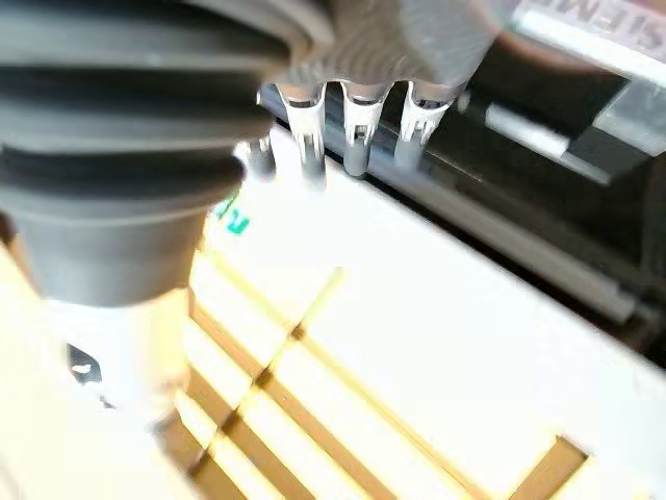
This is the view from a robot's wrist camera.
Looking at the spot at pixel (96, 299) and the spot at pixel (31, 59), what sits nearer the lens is the spot at pixel (31, 59).
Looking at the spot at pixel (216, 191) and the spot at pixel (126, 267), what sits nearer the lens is the spot at pixel (216, 191).
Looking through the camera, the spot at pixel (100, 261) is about 0.09 meters away.
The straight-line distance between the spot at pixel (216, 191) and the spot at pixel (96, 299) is 0.06 meters.
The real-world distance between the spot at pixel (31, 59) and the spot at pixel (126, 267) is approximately 0.06 meters.
